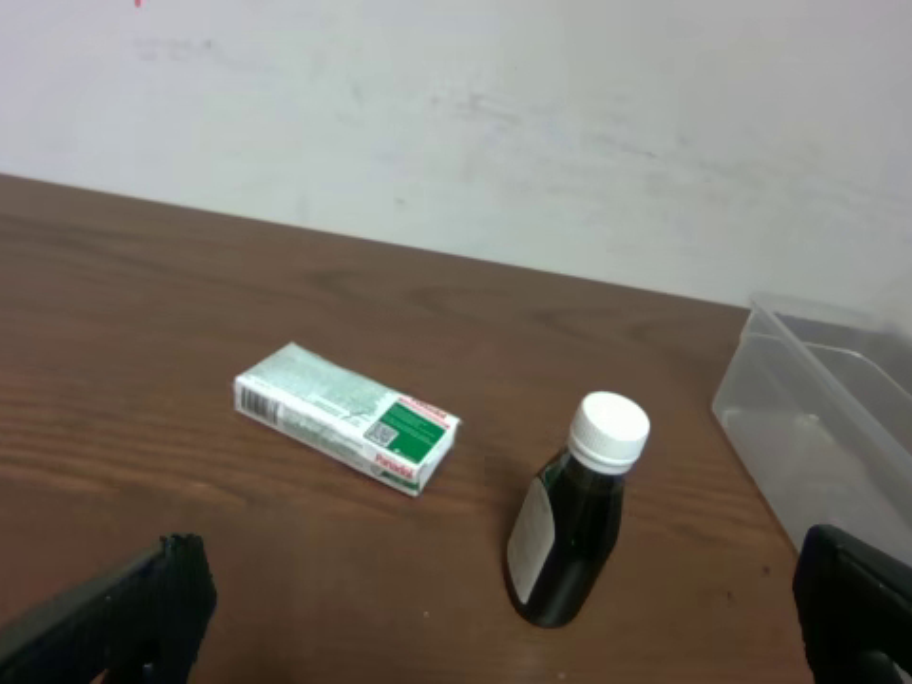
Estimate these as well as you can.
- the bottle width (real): 42 millimetres.
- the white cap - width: 29 millimetres.
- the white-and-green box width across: 49 millimetres.
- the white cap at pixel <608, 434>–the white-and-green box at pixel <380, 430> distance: 141 millimetres.
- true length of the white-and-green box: 123 millimetres.
